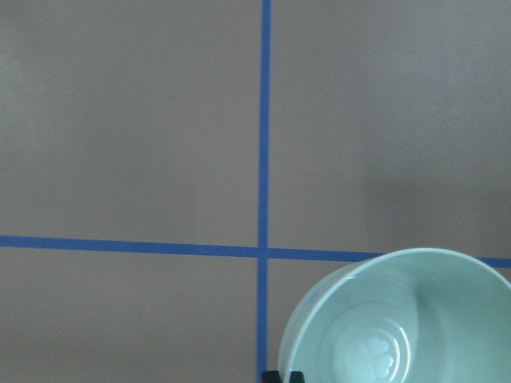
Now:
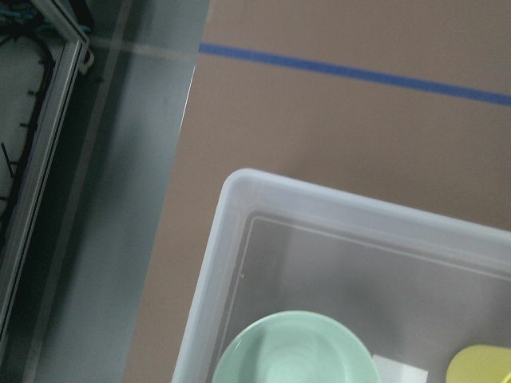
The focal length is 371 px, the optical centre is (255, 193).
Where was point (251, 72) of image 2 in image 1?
out of view
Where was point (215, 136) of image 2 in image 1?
out of view
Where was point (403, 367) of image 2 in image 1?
out of view
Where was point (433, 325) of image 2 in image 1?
out of view
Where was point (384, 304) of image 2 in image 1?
out of view
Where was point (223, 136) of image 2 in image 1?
out of view
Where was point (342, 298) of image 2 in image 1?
out of view
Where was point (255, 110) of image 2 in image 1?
out of view
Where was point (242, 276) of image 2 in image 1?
out of view
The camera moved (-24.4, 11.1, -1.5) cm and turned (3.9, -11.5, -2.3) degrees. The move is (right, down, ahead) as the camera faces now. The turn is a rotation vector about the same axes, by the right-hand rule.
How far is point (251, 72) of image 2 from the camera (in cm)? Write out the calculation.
Match in image 1: out of view, so can't triangulate
Depth ≈ 39.1 cm
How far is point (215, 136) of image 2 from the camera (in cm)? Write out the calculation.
Match in image 1: out of view, so can't triangulate
Depth ≈ 37.7 cm
